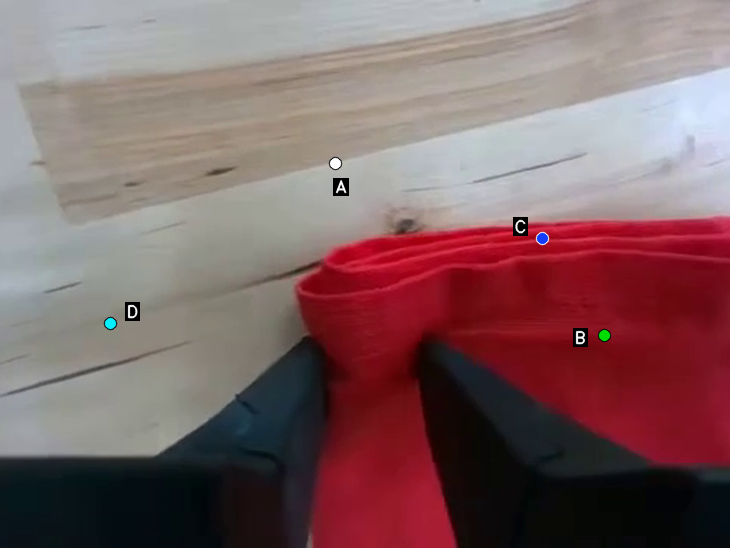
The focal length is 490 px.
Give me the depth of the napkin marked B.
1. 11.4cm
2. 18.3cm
1

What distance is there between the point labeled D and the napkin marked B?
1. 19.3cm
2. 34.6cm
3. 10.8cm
3

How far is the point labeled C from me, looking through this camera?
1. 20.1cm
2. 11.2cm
2

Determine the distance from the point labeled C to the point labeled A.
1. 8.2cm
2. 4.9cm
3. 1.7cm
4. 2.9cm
2

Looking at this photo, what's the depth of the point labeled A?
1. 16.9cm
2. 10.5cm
2

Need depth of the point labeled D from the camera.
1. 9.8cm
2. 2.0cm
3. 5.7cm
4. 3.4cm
1

